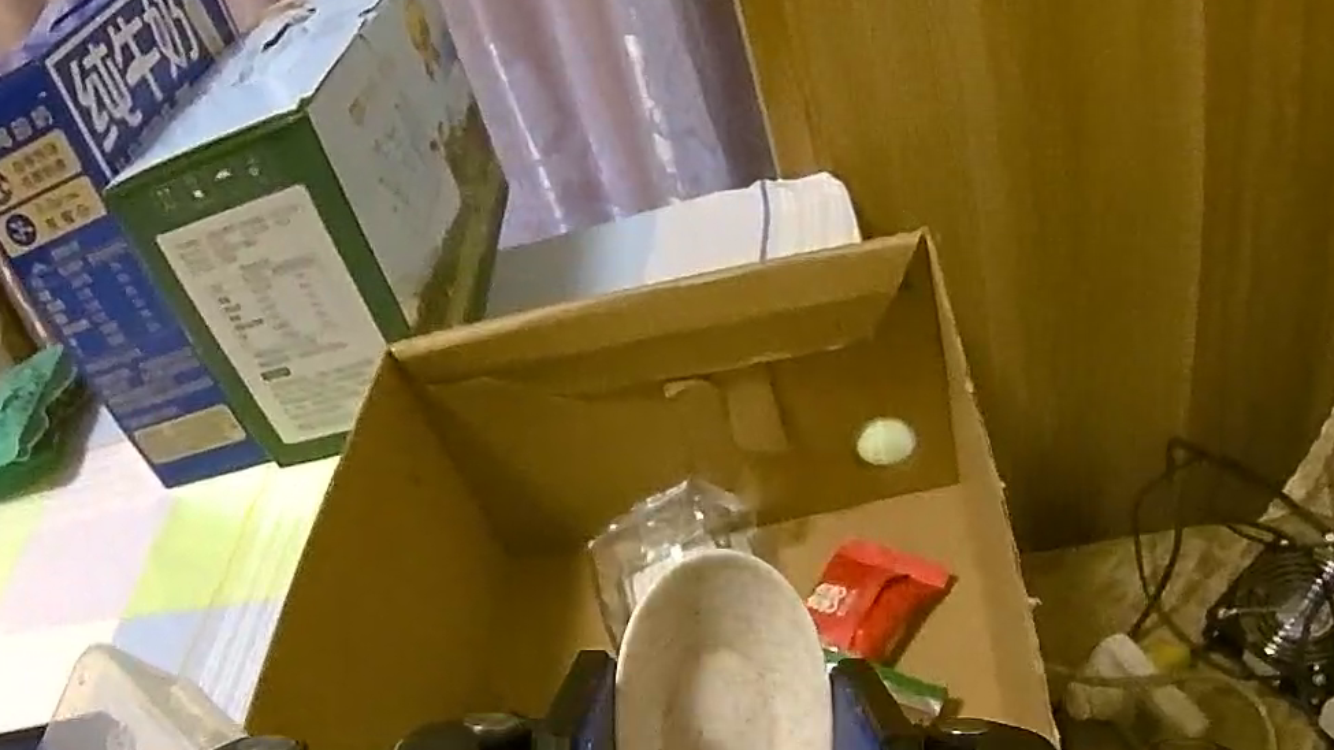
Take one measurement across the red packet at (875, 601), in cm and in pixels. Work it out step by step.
Real span ~ 4.3 cm
Edges: (823, 572), (918, 625)
Span in pixels = sqrt((918 - 823)**2 + (625 - 572)**2) = 109 px
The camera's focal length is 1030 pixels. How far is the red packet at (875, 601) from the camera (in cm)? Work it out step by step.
Distance = focal length * real span / span in pixels = 1030 * 4.3 / 109 = 40.6 cm
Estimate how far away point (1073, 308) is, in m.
0.736
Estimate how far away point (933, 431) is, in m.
0.408
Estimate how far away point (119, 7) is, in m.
0.466
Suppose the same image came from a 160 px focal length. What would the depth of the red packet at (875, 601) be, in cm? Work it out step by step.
Distance = focal length * real span / span in pixels = 160 * 4.3 / 109 = 6.3 cm
